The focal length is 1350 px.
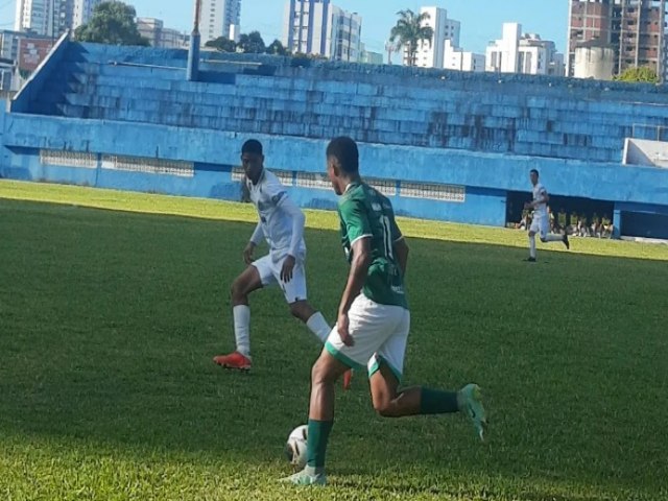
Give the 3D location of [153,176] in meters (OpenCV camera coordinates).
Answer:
(-6.98, -2.85, 52.44)

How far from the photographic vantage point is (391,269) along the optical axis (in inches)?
283

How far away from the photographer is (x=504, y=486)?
23.5ft

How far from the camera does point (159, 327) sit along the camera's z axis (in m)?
12.5

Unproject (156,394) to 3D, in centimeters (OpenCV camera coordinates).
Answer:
(-121, 97, 919)

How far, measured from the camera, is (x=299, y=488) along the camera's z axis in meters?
6.76

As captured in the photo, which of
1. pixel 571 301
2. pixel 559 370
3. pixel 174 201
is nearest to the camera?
pixel 559 370

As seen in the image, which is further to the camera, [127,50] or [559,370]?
[127,50]

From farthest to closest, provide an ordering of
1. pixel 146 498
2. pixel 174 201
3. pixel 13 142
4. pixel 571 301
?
pixel 13 142 → pixel 174 201 → pixel 571 301 → pixel 146 498

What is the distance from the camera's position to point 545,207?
2705 centimetres

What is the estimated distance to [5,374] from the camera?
9531 millimetres

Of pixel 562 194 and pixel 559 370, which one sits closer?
pixel 559 370

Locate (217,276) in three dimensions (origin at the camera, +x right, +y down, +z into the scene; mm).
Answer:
(-1522, 334, 17688)

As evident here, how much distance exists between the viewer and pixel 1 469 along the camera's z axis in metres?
6.77

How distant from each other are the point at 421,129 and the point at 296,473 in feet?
160

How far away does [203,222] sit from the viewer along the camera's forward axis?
30.3 meters

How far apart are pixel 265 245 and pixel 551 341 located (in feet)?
39.6

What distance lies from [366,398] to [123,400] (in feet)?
6.00

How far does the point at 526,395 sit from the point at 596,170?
124 feet

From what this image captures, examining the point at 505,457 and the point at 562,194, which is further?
the point at 562,194

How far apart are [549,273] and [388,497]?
1619 cm

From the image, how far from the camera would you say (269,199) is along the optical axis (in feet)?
35.4

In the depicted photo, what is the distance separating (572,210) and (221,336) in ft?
122
